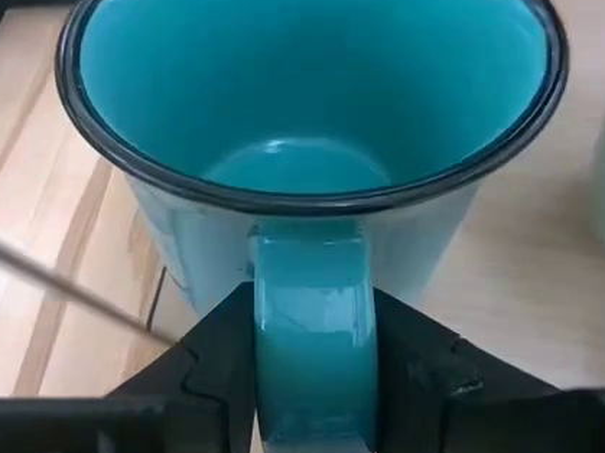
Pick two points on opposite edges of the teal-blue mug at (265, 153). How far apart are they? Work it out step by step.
True span: about 10.6 cm
Edge pixels: (60, 45), (443, 246)
Span in the image = sqrt((443 - 60)^2 + (246 - 45)^2) = 433 px
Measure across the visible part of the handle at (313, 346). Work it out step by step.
True span: about 2.0 cm
Edge pixels: (255, 348), (375, 345)
Span in the image = sqrt((375 - 255)^2 + (348 - 345)^2) = 120 px
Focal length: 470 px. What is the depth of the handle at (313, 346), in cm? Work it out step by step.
Depth = focal length * true span / span in the image = 470 * 2.0 / 120 = 7.8 cm
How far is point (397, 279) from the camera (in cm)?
12.0
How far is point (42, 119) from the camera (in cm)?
31.5
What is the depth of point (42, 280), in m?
0.263
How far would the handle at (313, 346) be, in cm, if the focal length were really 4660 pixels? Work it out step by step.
Depth = focal length * true span / span in the image = 4660 * 2.0 / 120 = 77.7 cm
